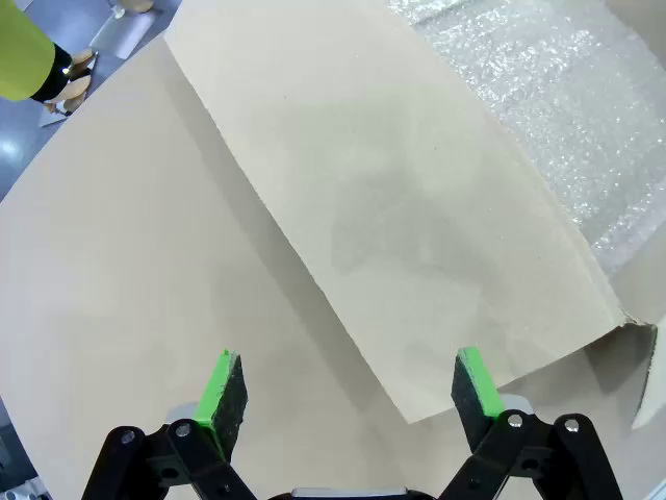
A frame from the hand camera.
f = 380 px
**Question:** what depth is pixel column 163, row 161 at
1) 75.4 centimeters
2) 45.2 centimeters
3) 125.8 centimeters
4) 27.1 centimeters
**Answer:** 4

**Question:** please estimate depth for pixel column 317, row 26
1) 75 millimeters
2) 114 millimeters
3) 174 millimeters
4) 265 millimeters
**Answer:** 3

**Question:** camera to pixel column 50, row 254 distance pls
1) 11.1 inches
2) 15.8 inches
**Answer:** 1

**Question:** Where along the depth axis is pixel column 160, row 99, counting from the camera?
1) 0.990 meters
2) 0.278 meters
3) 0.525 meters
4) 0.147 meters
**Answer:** 2

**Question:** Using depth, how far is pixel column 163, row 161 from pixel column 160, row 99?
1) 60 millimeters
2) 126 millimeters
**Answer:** 1

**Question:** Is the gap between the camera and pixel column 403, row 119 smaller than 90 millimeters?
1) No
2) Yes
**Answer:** 1

